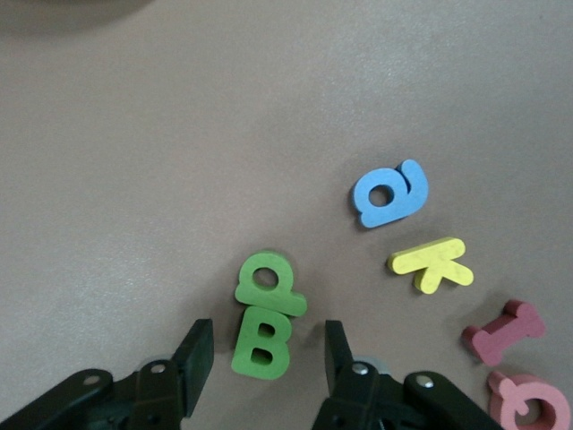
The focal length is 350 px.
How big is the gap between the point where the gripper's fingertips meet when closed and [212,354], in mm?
26

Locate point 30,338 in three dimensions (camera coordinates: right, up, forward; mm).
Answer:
(-120, -55, 159)

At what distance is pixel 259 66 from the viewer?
0.513ft

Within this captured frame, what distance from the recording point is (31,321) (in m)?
0.159

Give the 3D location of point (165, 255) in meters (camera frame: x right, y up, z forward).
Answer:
(-0.057, -0.017, 0.159)

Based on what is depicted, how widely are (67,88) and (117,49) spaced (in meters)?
0.029

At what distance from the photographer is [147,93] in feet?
0.512

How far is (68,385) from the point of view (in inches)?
4.10

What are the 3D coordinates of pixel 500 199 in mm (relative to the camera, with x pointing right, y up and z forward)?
(98, 9, 160)

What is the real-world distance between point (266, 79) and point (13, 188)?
0.125m

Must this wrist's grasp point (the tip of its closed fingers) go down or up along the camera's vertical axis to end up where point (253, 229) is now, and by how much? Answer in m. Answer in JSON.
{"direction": "up", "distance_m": 0.057}

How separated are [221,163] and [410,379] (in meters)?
0.114

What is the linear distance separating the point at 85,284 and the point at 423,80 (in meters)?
0.181

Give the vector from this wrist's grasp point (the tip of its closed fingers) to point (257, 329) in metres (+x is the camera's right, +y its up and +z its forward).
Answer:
(-0.004, 0.014, -0.012)

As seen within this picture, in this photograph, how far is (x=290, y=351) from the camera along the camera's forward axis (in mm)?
161

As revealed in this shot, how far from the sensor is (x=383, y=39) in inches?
6.16

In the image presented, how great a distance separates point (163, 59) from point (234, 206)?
0.241 feet

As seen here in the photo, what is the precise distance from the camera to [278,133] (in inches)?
6.20

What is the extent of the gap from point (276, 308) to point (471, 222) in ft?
0.321

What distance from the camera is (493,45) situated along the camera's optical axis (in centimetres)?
15.7

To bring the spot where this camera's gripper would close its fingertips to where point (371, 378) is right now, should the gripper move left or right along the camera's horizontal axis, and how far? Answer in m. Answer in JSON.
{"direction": "right", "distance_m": 0.036}

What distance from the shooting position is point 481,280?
0.161 metres
